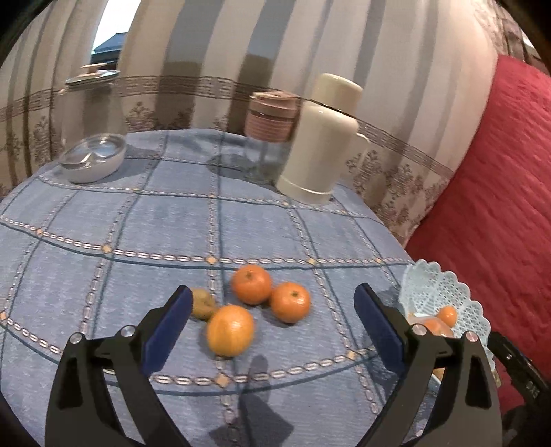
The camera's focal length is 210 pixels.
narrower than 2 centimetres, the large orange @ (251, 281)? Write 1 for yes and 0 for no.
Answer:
0
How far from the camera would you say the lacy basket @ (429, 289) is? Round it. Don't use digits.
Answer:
twenty-five centimetres
